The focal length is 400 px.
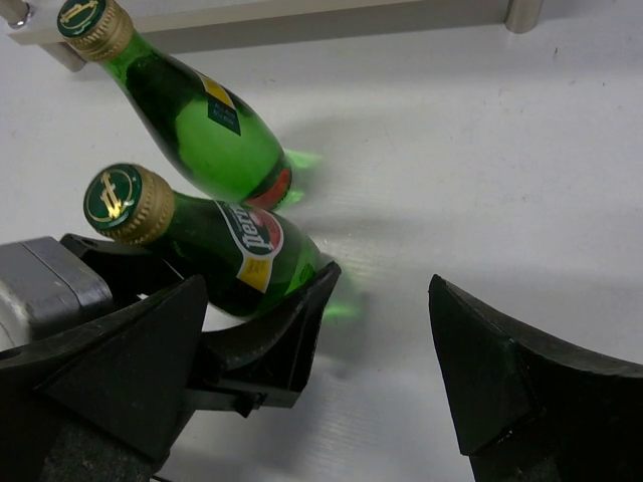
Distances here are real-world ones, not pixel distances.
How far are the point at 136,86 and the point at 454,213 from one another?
0.217 m

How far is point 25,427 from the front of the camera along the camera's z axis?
6.5cm

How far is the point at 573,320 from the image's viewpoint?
25.0 cm

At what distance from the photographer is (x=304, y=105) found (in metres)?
0.347

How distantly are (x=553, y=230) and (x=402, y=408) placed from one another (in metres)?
0.158

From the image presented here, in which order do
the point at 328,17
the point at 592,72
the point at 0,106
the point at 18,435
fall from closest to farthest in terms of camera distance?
the point at 18,435 → the point at 592,72 → the point at 328,17 → the point at 0,106

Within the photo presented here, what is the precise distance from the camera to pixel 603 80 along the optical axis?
0.937ft

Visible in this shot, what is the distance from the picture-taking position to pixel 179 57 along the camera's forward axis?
402 millimetres

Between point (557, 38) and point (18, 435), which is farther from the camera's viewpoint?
point (557, 38)

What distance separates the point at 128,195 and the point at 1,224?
1.258ft

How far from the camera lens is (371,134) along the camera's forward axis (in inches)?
12.71

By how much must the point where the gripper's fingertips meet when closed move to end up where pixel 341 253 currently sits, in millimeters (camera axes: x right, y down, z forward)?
(14, -7, 153)

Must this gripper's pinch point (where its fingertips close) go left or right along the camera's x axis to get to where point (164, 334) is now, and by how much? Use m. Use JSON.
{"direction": "left", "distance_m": 0.043}

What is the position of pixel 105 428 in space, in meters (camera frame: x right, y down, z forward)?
(-0.049, 0.042, 0.086)

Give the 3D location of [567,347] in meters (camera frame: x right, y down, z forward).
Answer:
(0.050, 0.023, 0.082)

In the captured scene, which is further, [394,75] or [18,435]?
[394,75]

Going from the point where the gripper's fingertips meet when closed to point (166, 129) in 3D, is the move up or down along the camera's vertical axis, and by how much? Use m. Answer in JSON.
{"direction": "up", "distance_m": 0.078}

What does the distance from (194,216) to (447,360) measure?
0.110 metres

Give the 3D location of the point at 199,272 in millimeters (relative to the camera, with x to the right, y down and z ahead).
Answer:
(-57, 15, 172)

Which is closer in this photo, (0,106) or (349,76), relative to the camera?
(349,76)

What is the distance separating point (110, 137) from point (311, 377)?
31.4 centimetres

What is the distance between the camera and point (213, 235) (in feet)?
0.554

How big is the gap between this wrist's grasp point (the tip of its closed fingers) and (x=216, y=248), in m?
0.051

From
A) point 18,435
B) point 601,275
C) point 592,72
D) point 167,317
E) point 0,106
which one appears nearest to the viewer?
point 18,435

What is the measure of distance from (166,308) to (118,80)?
13.4cm

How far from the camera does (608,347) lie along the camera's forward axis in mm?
241

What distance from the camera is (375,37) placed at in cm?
34.7
